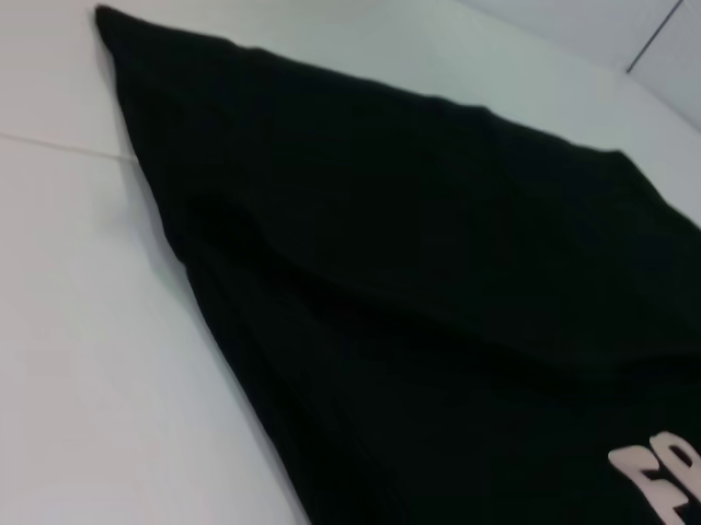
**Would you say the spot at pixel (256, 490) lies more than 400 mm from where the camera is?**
Nope.

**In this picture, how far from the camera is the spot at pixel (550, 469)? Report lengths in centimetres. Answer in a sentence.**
Seen from the camera, the spot at pixel (550, 469) lies at a depth of 27 cm.

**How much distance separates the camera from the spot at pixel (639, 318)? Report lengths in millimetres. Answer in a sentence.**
The distance between the lens and the spot at pixel (639, 318) is 418 mm.

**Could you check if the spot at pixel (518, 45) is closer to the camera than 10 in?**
Nope.

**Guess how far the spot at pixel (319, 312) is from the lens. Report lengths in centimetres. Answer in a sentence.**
Relative to the camera, the spot at pixel (319, 312) sits at a depth of 29 cm.

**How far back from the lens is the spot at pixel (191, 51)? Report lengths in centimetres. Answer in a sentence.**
The camera is separated from the spot at pixel (191, 51) by 42 cm.

